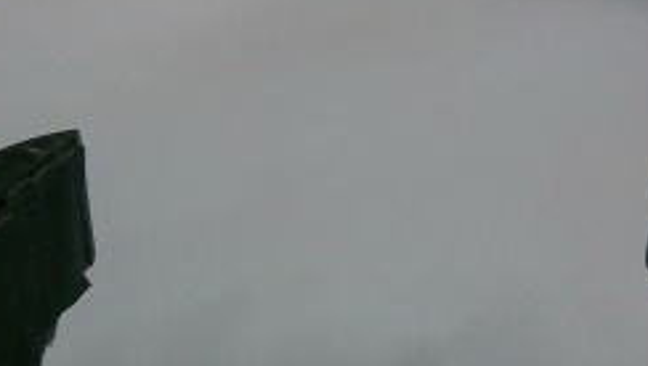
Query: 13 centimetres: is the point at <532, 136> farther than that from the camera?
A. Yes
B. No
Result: A
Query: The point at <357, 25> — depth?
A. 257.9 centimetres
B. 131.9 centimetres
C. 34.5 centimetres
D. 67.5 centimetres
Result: C
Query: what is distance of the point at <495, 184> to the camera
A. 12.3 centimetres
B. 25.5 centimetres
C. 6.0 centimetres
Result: B
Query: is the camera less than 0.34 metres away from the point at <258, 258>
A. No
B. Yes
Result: B
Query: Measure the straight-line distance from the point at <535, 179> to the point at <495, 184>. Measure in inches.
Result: 0.7 inches.
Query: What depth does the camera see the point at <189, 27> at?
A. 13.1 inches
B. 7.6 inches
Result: A
